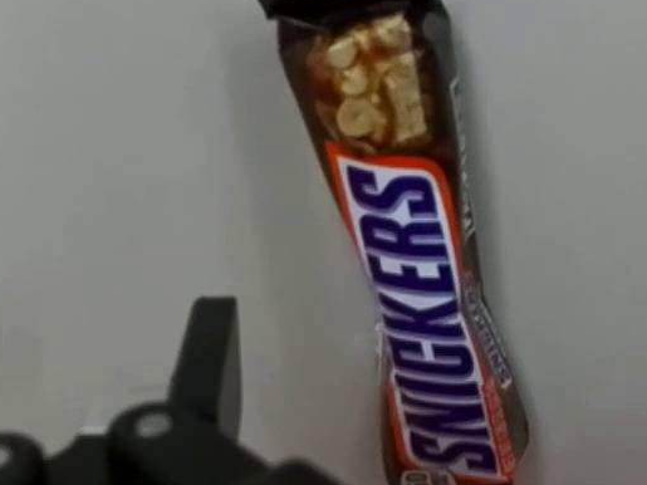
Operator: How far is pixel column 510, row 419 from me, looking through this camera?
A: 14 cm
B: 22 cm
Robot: B
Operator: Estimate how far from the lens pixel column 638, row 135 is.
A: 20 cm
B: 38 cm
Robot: A
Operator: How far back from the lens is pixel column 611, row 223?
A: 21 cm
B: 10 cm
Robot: A
